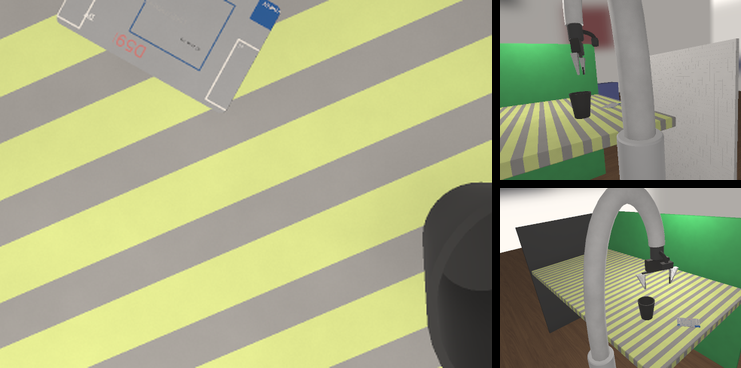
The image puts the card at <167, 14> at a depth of 9 in.
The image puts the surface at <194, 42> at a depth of 9 in.
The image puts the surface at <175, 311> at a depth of 10 in.
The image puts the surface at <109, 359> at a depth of 10 in.
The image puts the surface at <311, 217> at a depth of 9 in.
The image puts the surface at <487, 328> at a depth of 8 in.
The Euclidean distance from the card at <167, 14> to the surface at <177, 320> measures 5 in.
